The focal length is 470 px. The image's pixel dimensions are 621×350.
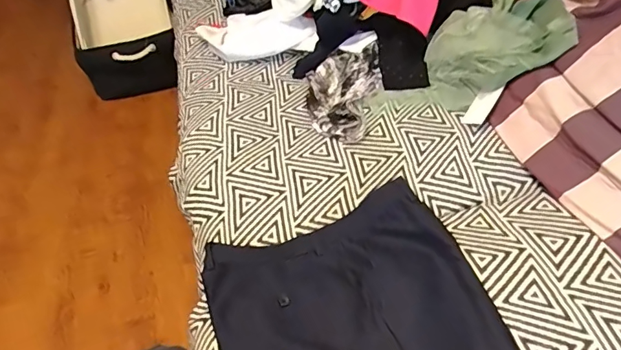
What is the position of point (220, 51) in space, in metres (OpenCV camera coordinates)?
(-0.205, -0.282, 1.068)

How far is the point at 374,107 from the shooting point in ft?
3.106

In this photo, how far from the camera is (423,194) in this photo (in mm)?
802

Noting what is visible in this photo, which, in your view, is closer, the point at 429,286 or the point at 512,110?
the point at 429,286

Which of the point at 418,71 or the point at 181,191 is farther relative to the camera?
the point at 418,71

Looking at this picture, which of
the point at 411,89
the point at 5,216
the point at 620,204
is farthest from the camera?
the point at 5,216

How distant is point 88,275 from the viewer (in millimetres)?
1135

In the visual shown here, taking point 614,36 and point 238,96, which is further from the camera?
point 238,96

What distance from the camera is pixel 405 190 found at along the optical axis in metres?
0.691

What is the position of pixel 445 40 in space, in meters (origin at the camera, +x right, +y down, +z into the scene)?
(0.264, -0.262, 0.913)

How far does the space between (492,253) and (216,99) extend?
62.0 cm

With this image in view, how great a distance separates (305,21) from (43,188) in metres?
0.871

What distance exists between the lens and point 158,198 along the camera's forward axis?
4.271 ft

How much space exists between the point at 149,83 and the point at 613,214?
1435mm

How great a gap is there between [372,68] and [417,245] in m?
0.467

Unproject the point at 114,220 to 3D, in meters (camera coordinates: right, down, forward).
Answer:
(-0.542, 0.126, 1.289)

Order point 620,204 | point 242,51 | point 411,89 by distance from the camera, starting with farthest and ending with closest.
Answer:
point 242,51, point 411,89, point 620,204

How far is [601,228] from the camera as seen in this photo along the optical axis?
698 millimetres

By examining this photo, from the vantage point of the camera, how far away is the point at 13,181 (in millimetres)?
1324

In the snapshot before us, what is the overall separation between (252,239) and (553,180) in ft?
1.643

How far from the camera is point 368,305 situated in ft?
2.029

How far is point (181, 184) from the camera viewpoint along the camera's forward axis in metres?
0.876

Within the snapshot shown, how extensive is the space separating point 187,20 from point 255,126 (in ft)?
1.551
